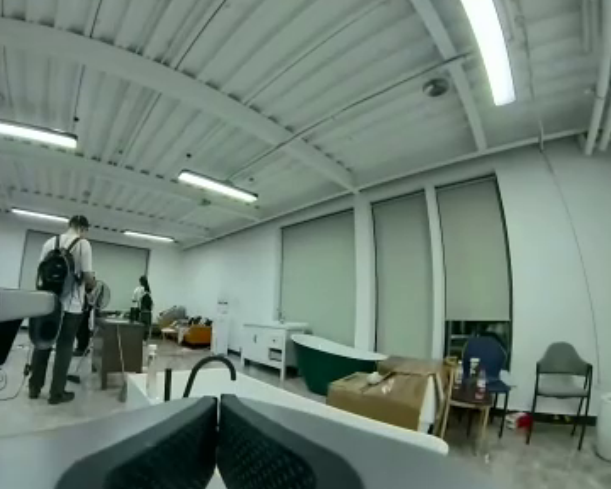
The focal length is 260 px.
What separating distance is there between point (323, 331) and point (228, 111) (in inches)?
128.23

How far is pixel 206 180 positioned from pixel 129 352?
2261 mm

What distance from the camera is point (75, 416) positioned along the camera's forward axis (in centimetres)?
123.9

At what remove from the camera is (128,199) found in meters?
3.993

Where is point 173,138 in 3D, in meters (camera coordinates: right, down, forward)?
(-1.452, -1.288, 2.631)

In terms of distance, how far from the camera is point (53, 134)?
1.621m

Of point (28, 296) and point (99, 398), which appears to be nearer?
point (28, 296)

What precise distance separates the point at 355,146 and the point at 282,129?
0.950m

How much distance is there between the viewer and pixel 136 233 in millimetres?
4847

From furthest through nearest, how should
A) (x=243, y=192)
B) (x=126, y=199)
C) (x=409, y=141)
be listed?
(x=126, y=199), (x=243, y=192), (x=409, y=141)

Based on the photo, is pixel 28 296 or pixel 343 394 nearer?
pixel 28 296

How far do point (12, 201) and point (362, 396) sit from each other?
6324 millimetres

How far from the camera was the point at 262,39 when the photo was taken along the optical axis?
1.667 m

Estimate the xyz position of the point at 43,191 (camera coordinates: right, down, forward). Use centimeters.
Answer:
(-465.6, -117.4, 309.8)

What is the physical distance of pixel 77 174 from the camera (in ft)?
9.424

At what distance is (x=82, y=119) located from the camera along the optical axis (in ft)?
6.384

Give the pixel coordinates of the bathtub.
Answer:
[362,427]

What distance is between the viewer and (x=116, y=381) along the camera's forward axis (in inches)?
83.50
